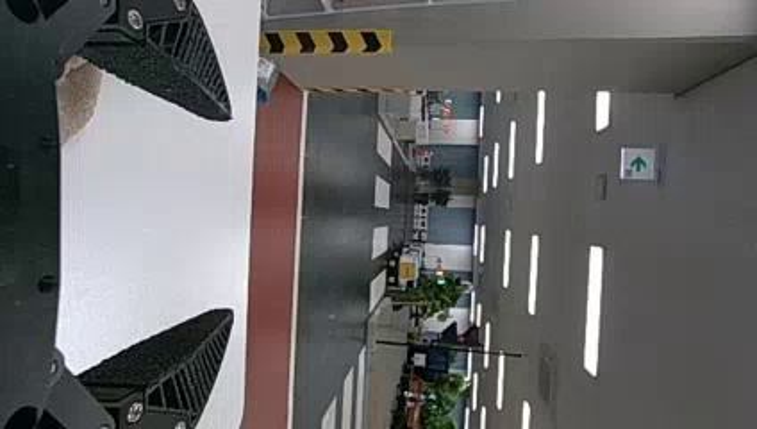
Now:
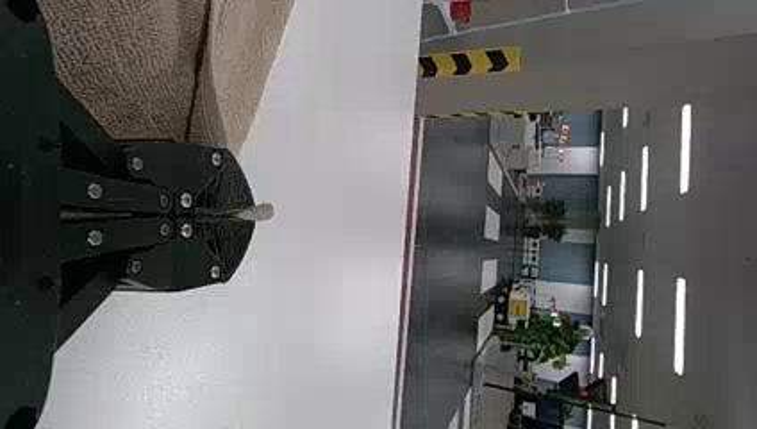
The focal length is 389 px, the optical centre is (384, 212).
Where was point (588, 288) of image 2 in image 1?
[469, 248]
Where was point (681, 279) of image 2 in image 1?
[535, 236]
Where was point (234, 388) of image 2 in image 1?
[85, 350]
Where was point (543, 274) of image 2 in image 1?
[431, 237]
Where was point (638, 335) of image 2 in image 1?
[505, 285]
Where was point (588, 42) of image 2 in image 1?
[448, 31]
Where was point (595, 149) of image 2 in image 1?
[475, 121]
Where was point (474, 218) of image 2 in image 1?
[363, 188]
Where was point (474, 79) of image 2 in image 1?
[351, 57]
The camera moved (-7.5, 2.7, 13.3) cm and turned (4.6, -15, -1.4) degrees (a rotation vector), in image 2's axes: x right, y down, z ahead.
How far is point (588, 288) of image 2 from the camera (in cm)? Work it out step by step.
Same point in image 1: (469, 248)
Lens distortion: small
Without the rotation = (469, 248) rotated by (-4.6, 15, 1.4) degrees = (585, 289)
Disparity in x = 585 - 588 = -3 px, too small to triangulate
Depth ≈ 1349.2 cm
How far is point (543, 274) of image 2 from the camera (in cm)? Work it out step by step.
Same point in image 1: (431, 237)
Lens distortion: small
Without the rotation = (431, 237) rotated by (-4.6, 15, 1.4) degrees = (540, 274)
Disparity in x = 540 - 543 = -3 px, too small to triangulate
Depth ≈ 1403.9 cm
